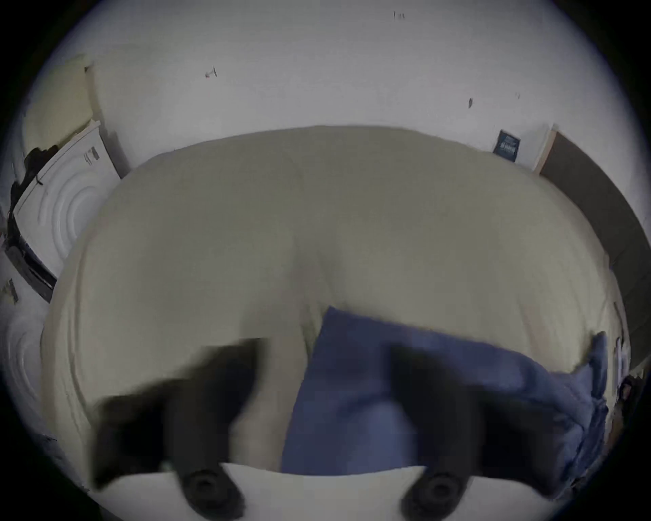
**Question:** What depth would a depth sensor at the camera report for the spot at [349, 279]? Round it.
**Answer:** Approx. 18cm.

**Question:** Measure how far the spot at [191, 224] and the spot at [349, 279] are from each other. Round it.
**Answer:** Approx. 24cm.

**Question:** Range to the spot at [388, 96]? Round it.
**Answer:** Approx. 49cm.

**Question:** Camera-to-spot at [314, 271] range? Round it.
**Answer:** Approx. 18cm.

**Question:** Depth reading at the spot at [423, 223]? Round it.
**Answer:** Approx. 23cm.

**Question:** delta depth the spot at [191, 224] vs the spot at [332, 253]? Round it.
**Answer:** Approx. 4cm.

